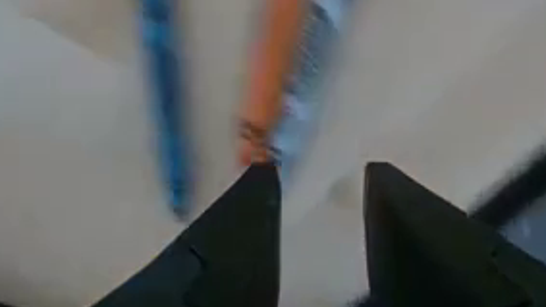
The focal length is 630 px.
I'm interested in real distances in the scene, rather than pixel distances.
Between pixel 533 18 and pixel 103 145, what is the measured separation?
5.33 inches

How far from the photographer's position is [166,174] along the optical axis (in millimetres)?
196

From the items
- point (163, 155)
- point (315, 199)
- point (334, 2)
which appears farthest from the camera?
point (315, 199)

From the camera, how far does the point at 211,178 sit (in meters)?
0.203

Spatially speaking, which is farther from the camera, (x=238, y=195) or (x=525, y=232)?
(x=525, y=232)

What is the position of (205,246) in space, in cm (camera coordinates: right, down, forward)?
(-0.8, 1.0, 7.3)

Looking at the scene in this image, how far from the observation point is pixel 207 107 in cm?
18.5

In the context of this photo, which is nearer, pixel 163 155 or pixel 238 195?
pixel 238 195

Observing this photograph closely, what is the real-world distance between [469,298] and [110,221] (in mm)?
161

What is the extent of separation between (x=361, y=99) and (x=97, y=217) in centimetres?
9.3

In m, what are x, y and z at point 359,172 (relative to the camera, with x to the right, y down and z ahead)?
(0.029, 0.006, 0.214)

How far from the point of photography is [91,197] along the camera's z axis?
0.199 meters

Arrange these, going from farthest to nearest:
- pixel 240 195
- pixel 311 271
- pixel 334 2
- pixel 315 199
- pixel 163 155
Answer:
pixel 311 271
pixel 315 199
pixel 163 155
pixel 334 2
pixel 240 195

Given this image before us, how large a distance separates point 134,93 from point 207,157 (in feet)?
0.107

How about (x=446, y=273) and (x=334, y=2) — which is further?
(x=334, y=2)

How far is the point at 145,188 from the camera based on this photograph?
20.1 centimetres

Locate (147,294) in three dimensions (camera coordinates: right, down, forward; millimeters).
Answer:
(-12, 14, 63)

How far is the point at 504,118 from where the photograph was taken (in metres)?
0.211

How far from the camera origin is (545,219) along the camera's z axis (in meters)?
0.242

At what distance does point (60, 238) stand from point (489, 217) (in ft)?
0.505

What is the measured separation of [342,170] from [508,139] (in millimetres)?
59

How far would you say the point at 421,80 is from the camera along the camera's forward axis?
7.64 inches

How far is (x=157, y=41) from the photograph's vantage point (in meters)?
0.167
